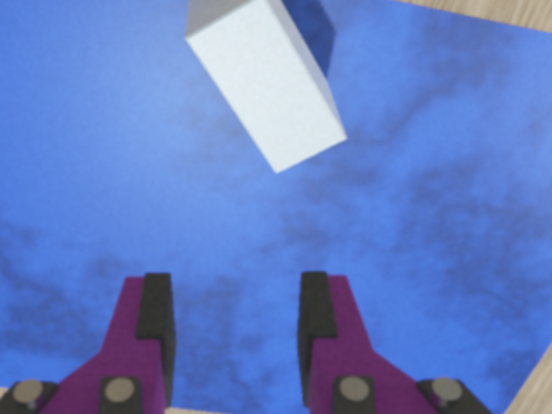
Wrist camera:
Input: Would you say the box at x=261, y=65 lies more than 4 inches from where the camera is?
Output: Yep.
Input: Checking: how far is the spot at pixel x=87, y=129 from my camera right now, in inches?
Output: About 10.5 inches.
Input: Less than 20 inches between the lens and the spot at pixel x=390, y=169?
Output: Yep.
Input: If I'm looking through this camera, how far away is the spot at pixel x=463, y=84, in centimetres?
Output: About 27.0 centimetres.
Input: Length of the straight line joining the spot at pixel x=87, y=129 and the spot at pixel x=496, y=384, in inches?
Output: About 10.7 inches.
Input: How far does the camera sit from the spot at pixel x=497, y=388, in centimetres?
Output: About 38.8 centimetres.
